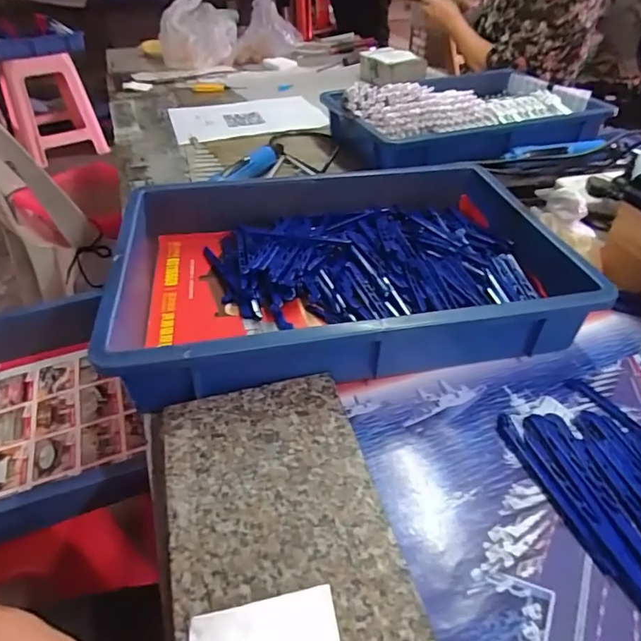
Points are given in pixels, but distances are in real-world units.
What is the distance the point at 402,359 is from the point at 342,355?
5.8 centimetres

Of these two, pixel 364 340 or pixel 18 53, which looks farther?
pixel 18 53

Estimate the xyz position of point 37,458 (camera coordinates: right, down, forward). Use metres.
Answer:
(-0.318, 0.153, 0.572)

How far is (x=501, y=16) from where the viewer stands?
3.666ft

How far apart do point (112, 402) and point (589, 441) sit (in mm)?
528

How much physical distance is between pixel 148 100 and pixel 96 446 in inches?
31.64

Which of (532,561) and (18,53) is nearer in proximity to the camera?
(532,561)

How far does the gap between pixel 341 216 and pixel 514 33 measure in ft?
2.67

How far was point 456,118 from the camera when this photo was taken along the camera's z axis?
0.83m

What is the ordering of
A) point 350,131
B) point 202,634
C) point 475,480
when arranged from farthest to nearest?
1. point 350,131
2. point 475,480
3. point 202,634

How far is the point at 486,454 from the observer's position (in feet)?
1.25

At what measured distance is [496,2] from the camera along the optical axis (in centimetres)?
112.0

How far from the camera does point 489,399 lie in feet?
1.39

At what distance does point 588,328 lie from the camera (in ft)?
1.59

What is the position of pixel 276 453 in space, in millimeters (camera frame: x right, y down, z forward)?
(-31, 93, 354)

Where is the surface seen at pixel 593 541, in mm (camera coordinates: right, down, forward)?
(179, 143, 327)

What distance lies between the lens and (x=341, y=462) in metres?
0.35

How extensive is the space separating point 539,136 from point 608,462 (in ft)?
1.85

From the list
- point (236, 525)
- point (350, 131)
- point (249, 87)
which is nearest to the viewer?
point (236, 525)

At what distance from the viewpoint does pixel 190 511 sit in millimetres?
324

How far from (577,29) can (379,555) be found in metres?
1.25

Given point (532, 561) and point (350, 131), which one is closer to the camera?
point (532, 561)

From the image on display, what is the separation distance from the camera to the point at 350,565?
29.8 centimetres
